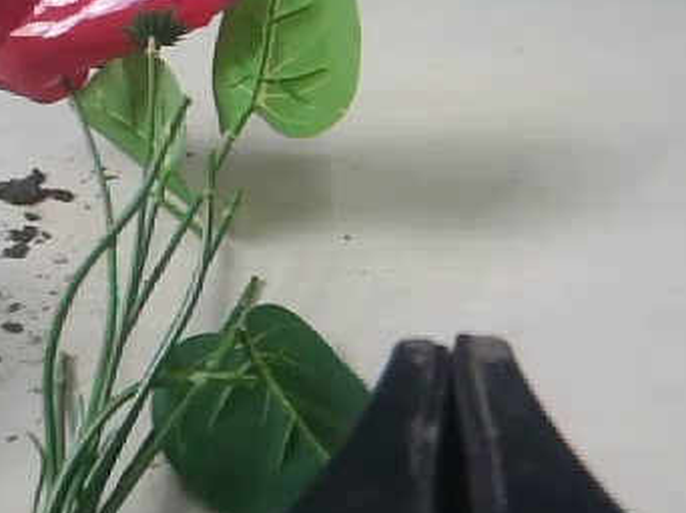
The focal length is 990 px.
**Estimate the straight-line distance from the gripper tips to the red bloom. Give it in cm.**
36.7 centimeters.

